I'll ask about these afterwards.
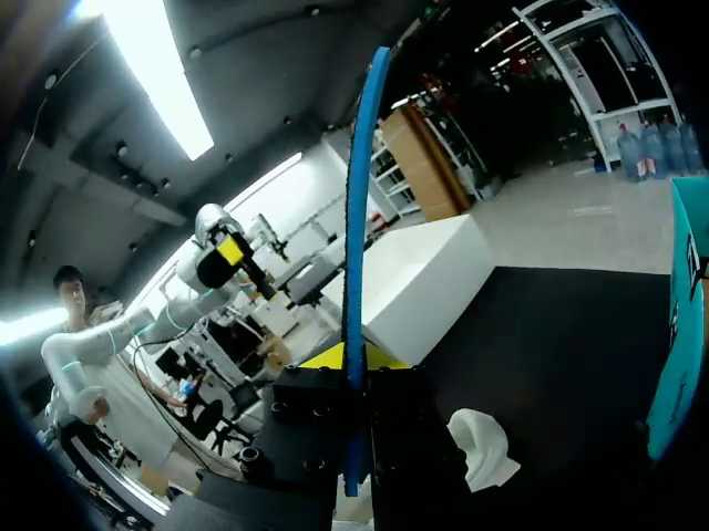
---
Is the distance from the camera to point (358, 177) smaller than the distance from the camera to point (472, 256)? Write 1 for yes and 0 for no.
1
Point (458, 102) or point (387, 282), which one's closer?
Closer: point (387, 282)
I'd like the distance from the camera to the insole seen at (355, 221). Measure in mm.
Approximately 88 mm.
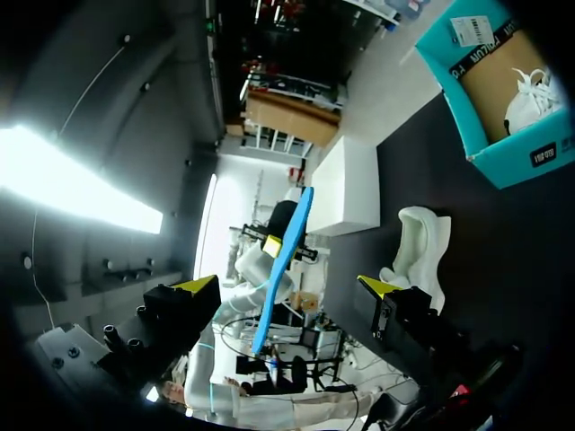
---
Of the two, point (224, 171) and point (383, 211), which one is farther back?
Point (224, 171), by depth.
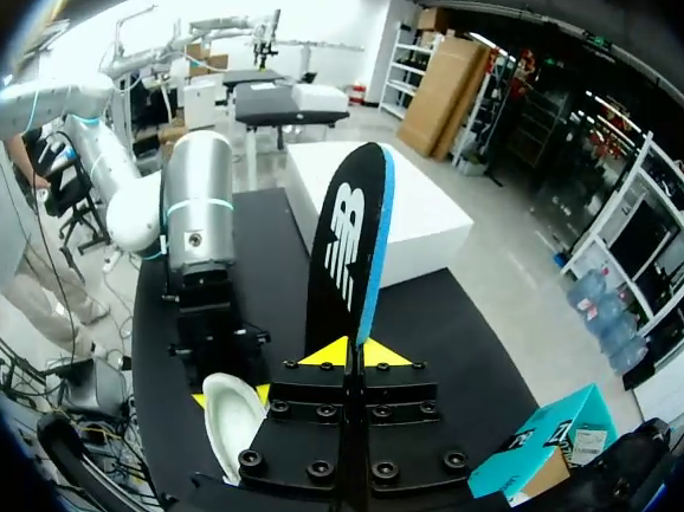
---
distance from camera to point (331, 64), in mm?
Roughly 3449 mm from the viewpoint.
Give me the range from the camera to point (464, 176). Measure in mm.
2867 mm or so.
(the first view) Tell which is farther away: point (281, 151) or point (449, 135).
Point (281, 151) lies farther out.
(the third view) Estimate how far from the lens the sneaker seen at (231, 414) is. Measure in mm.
About 257 mm from the camera.
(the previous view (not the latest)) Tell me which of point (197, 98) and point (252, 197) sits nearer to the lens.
Going with point (197, 98).
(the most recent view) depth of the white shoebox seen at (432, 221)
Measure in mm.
Its depth is about 442 mm.
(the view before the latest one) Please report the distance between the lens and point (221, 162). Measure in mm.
It's roughly 5002 mm from the lens.
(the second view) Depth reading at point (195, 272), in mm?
Estimated at 4434 mm.
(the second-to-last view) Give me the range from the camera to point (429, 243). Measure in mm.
Estimated at 282 mm.
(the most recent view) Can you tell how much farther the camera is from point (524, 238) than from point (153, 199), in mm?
The gap is 1895 mm.
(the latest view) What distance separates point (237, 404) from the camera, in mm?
262 mm, roughly.
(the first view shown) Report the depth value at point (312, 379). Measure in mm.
77 mm or so.
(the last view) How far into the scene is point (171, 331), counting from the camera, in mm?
365 mm from the camera.
